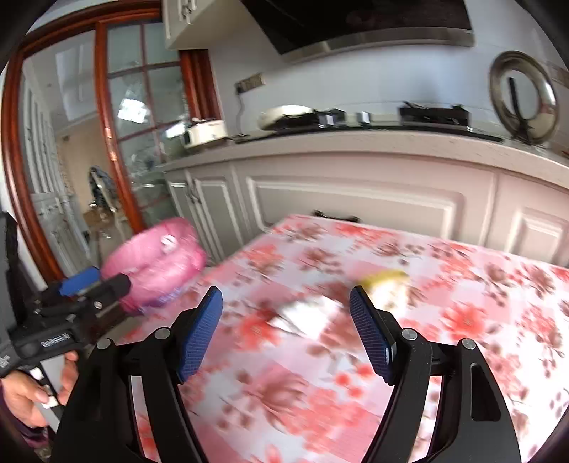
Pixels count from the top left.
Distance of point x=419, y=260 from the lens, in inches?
Roughly 13.0 in.
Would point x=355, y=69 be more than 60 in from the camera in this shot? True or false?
False.
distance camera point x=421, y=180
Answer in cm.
Around 36.3 cm.
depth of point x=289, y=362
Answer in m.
0.226 m from the camera.
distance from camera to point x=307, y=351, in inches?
The depth is 9.3 in.
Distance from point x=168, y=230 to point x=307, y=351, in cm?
About 46.0 cm.
